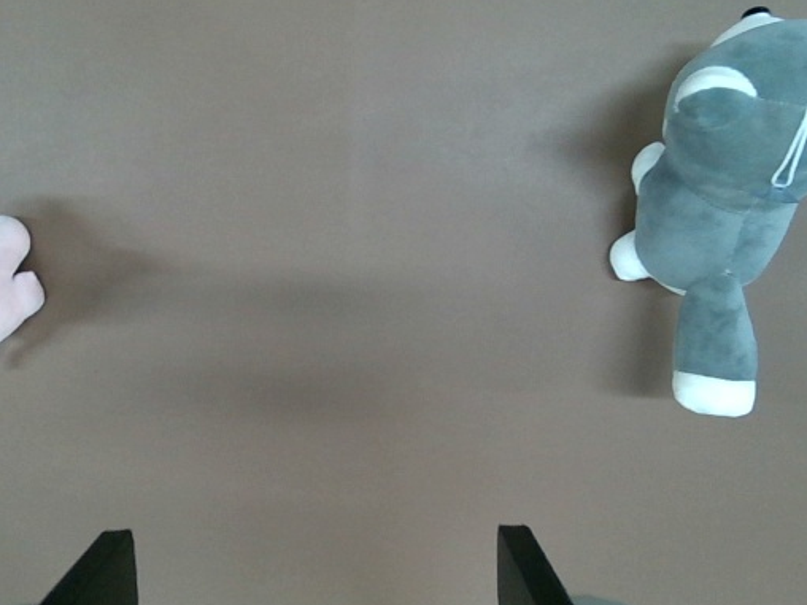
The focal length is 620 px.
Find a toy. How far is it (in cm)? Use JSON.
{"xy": [764, 105], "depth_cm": 34.5}
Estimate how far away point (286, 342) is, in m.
0.57
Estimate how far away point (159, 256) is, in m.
0.57
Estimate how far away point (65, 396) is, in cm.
60.8
